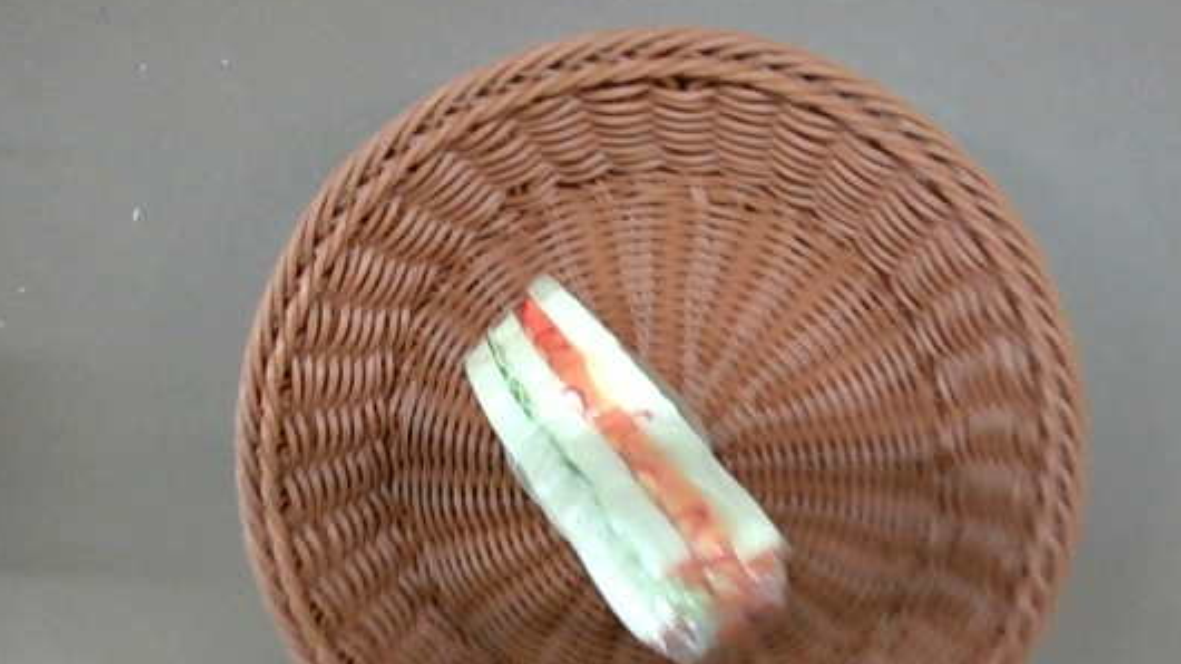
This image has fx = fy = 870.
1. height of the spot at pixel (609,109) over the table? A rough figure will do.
4 centimeters.
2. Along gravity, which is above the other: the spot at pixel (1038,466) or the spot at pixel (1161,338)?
The spot at pixel (1038,466).
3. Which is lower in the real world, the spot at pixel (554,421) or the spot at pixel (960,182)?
The spot at pixel (960,182).
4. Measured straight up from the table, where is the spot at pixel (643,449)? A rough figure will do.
10 centimeters.
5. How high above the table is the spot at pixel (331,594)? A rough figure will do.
5 centimeters.
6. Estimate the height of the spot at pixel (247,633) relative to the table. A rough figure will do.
0 centimeters.
